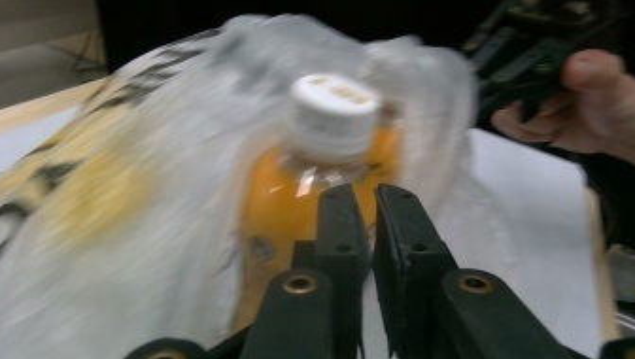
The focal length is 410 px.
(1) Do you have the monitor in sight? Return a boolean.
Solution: False
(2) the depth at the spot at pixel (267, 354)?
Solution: 5.2 cm from the camera.
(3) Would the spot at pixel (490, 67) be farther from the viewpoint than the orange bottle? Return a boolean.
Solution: True
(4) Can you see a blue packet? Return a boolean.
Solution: False
